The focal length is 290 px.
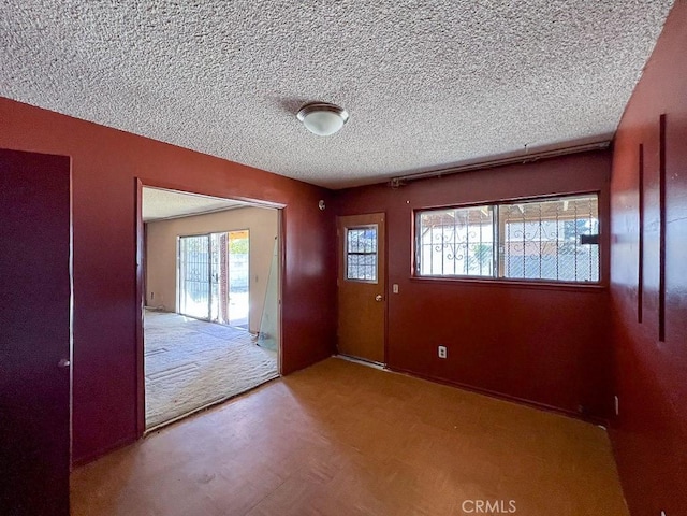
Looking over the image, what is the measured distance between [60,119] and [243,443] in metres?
2.58

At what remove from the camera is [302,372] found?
3.57 metres

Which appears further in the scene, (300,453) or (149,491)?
(300,453)

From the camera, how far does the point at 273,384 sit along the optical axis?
323 centimetres

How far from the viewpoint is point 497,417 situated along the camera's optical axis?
8.37 feet

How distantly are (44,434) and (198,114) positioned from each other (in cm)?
191

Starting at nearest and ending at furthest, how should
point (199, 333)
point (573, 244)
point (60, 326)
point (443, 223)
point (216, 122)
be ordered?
point (60, 326) < point (216, 122) < point (573, 244) < point (443, 223) < point (199, 333)

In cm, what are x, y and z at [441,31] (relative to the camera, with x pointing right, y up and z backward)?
(40, 93, -119)

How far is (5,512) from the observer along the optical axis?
49.8 inches

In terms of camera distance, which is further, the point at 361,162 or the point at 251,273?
the point at 251,273

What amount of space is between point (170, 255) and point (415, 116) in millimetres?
7164

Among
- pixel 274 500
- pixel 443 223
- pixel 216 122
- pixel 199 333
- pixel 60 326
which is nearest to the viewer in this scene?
pixel 60 326

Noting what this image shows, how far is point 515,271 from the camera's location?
2.88 metres

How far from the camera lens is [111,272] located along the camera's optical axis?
2.12m

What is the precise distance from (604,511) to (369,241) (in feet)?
9.75

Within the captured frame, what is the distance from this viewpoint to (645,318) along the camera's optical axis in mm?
1386

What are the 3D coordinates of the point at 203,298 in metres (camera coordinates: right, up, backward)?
(-3.20, -0.92, -6.62)

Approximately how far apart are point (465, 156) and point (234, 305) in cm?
534

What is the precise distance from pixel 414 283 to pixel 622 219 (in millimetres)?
1914

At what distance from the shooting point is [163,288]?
7.42 m

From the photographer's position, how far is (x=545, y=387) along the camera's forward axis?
2668mm

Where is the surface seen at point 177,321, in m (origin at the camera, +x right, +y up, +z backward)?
(-3.54, -1.36, -6.18)
